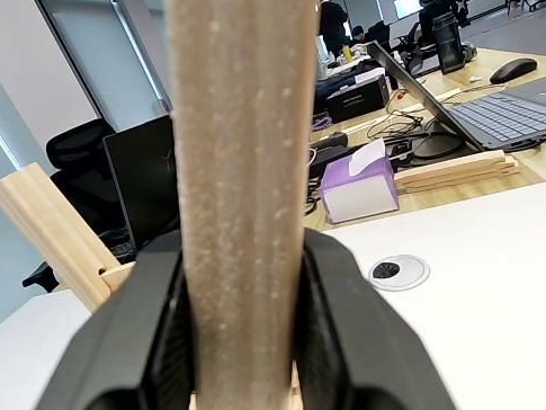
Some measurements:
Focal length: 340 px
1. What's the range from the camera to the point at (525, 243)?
33.0 centimetres
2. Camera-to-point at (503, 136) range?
55.5 centimetres
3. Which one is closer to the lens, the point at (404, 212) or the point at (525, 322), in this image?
the point at (525, 322)
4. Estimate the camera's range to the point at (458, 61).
127.8 centimetres
